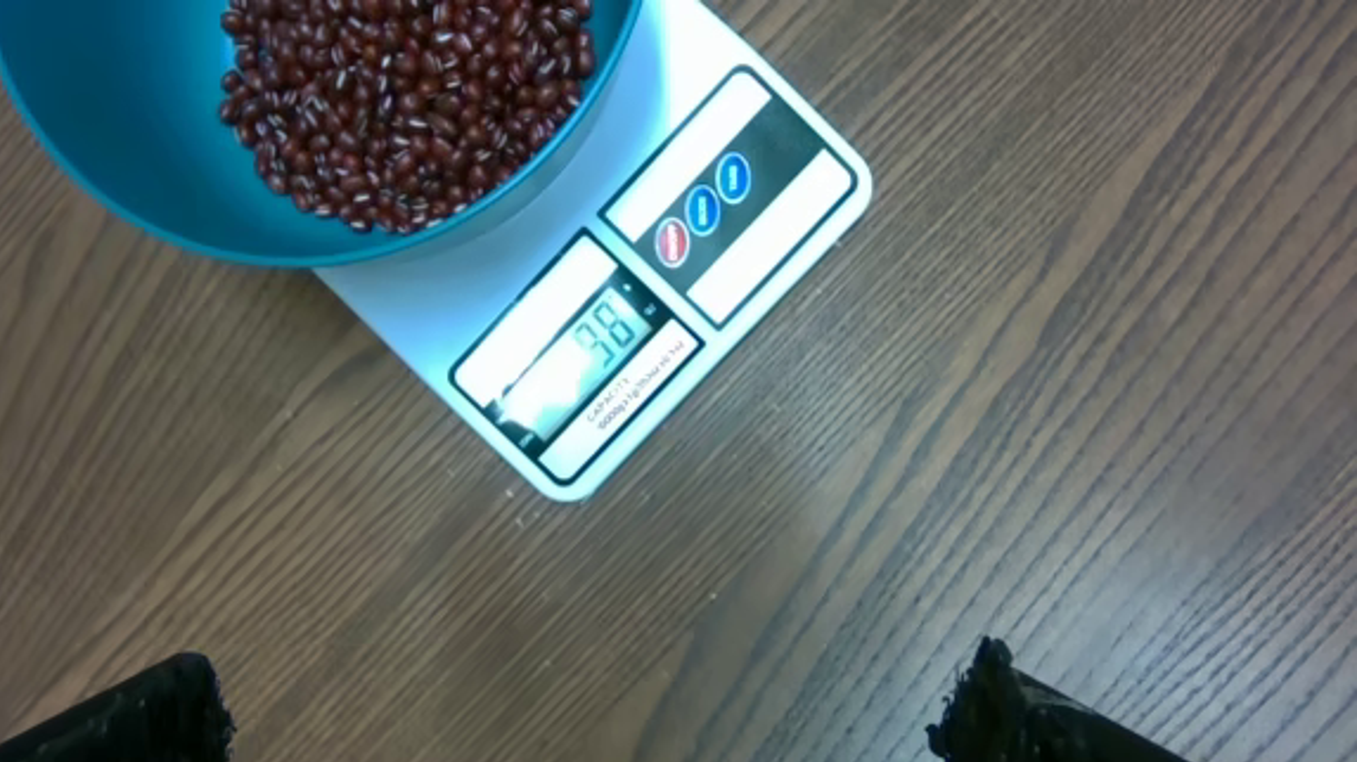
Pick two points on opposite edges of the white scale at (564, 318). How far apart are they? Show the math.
True size ≈ 15.1 cm
Edges: (441, 395), (769, 67)
Size in pixels = √((769 - 441)² + (395 - 67)²) = 464 px
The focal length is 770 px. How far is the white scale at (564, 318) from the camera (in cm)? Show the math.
Distance = focal length · true size / size in pixels = 770 · 15.1 / 464 = 25.1 cm
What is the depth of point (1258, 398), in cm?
25.1
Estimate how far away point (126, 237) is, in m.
0.29
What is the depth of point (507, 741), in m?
0.27
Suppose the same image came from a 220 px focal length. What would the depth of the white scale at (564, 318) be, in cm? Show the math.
Distance = focal length · true size / size in pixels = 220 · 15.1 / 464 = 7.2 cm
